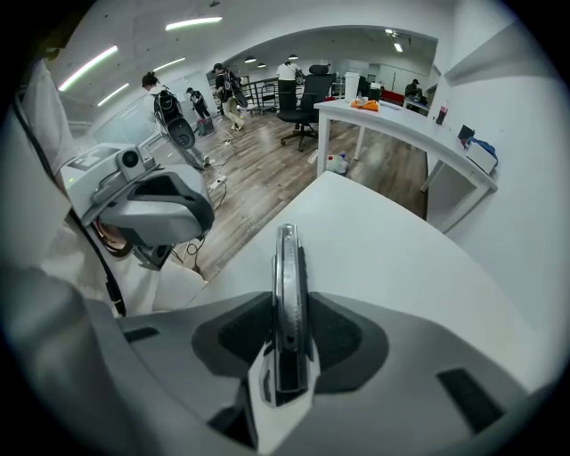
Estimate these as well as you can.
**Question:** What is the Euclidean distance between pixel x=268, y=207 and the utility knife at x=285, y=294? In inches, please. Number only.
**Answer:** 46.8

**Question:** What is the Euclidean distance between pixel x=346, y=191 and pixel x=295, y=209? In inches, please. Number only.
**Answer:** 3.3

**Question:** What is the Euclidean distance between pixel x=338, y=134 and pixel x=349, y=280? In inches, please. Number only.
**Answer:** 105.7

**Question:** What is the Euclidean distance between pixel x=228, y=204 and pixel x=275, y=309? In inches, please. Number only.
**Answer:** 56.2

